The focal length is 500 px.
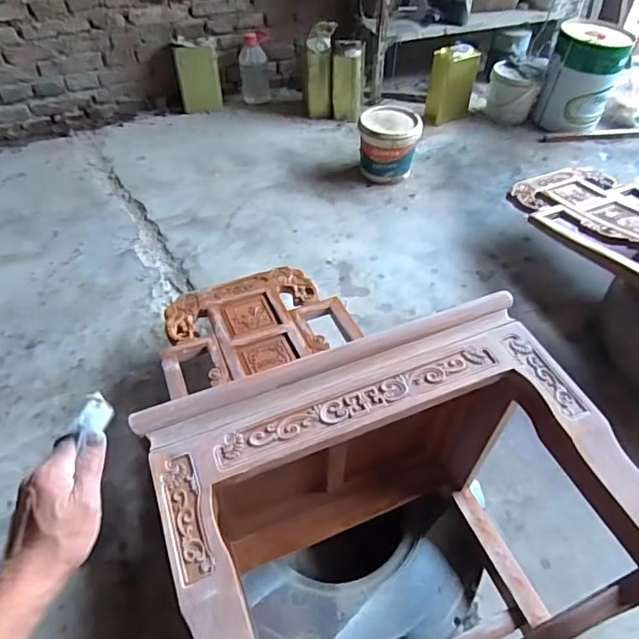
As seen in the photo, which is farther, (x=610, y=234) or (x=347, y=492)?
(x=610, y=234)

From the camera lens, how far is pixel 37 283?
138.6 cm

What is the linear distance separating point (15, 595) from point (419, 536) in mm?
625

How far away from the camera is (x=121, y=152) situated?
1775mm

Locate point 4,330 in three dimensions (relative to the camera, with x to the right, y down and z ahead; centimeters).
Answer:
(-80.0, 2.7, 128.0)

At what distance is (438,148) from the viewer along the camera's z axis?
181.9 cm

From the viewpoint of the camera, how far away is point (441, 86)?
5.941 ft

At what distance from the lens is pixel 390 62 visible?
203.4cm

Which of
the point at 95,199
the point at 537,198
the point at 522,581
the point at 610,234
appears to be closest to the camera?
the point at 522,581

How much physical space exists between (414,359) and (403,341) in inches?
0.98

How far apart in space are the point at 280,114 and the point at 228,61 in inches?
11.49

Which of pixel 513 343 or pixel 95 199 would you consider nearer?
pixel 513 343

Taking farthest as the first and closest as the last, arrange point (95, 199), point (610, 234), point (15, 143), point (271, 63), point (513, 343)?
1. point (271, 63)
2. point (15, 143)
3. point (95, 199)
4. point (610, 234)
5. point (513, 343)

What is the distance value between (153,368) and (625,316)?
1.144 meters

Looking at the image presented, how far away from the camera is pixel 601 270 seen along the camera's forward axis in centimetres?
125.9

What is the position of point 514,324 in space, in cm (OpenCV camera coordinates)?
(22.6, 0.6, 58.3)

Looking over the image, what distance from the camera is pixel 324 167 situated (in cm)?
173.5

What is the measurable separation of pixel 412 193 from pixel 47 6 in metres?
1.355

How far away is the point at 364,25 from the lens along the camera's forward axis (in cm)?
192.0

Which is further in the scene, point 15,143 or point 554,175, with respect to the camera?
point 15,143

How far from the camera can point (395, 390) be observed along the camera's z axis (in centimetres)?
52.5

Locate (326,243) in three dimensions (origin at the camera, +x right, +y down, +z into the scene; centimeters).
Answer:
(2.0, -22.4, 149.2)

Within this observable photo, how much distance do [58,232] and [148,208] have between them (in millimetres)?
272
